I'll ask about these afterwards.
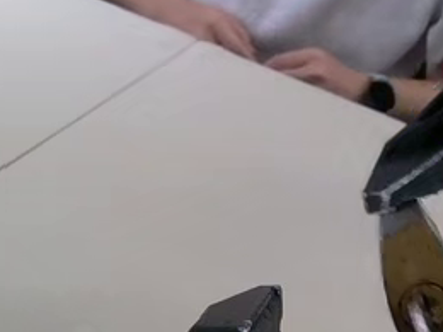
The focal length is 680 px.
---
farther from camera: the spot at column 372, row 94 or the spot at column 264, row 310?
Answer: spot at column 372, row 94
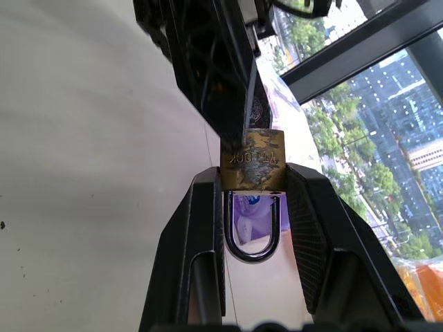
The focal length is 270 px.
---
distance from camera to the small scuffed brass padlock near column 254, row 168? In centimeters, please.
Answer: 9.9
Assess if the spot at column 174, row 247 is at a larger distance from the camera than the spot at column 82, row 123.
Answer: No.
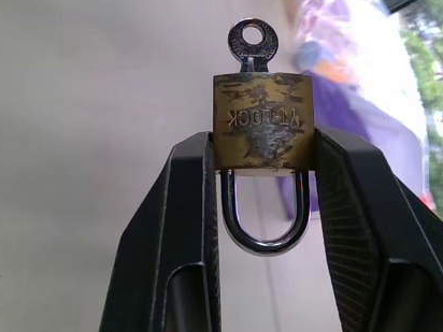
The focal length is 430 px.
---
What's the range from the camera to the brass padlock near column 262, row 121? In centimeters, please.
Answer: 9.9
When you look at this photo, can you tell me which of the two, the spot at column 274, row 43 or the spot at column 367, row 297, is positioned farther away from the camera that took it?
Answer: spot at column 274, row 43
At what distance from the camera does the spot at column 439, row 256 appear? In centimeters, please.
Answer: 6.2
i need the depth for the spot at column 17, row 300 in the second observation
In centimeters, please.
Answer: 13.9
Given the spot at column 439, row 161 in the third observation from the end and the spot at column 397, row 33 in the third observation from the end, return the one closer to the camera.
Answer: spot at column 439, row 161 in the third observation from the end
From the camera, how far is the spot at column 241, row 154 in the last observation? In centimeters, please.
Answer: 9.7
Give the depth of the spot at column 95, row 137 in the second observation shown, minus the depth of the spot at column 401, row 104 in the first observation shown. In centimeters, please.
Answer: -57.1
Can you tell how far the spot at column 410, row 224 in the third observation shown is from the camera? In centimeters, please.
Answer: 6.5
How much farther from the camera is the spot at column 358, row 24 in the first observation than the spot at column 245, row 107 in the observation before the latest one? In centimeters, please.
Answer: 73.6
